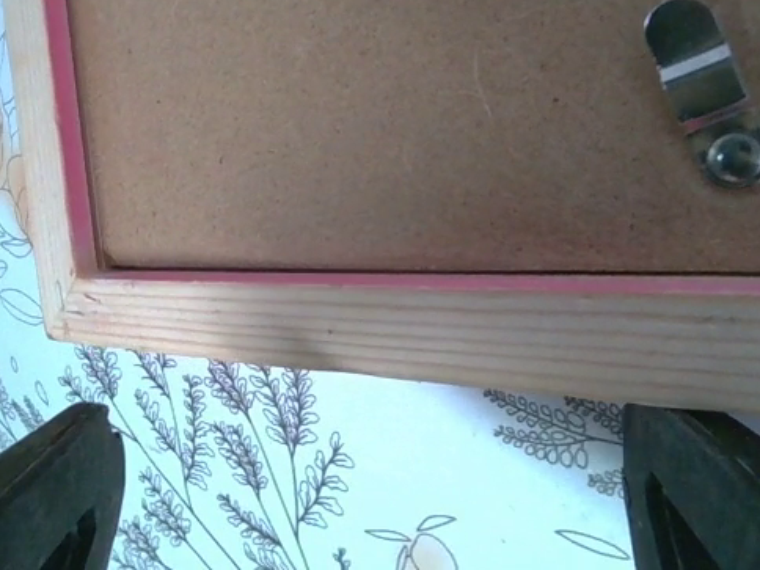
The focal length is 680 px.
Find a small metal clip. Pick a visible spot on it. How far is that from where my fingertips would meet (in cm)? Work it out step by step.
Where the fingertips would meet: at (343, 439), depth ~ 9.5 cm
Small metal clip: at (685, 36), depth ~ 7.8 cm
Ahead = object depth - fingertip depth = 7.8 - 9.5 = -1.7 cm
Right of the fingertips ~ 4.0 cm
Down from the fingertips ~ -5.3 cm
Straight-line distance = sqrt(ahead**2 + right**2 + down**2) = sqrt((-1.7)**2 + 4.0**2 + (-5.3)**2) = 6.9 cm
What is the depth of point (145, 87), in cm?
13.0
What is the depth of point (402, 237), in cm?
10.4
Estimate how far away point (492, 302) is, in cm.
9.2
